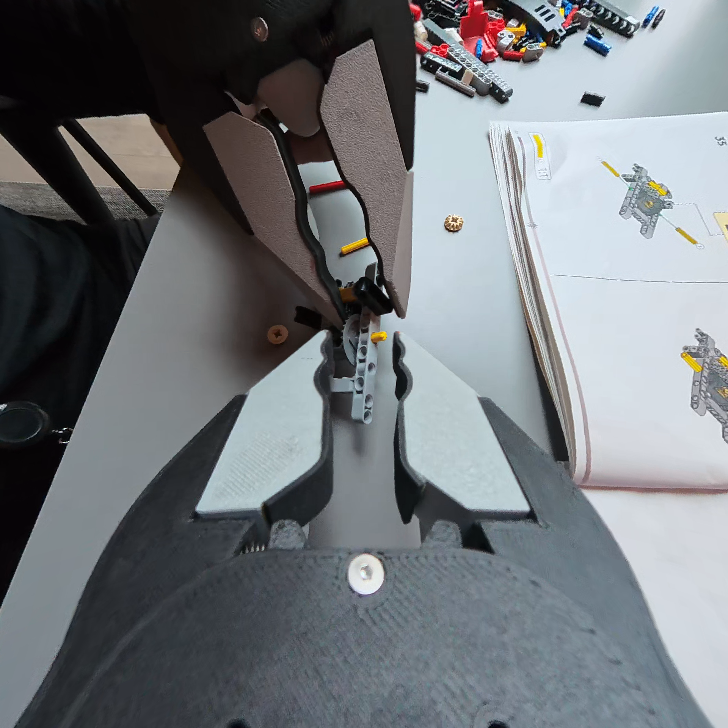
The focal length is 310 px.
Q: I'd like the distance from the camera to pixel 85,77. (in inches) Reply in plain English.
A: From the viewpoint of this photo, pixel 85,77 is 9.7 inches away.
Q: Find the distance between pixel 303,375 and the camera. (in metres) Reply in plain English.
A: The depth of pixel 303,375 is 0.104 metres.
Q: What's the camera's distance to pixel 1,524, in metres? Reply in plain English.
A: Measured from the camera, pixel 1,524 is 0.228 metres away.
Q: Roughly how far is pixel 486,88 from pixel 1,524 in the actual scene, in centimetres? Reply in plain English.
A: Between pixel 486,88 and pixel 1,524, the distance is 50.6 centimetres.
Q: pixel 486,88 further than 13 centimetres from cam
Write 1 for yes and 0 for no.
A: 1
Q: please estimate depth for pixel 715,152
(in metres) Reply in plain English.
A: Looking through the camera, pixel 715,152 is about 0.223 metres away.
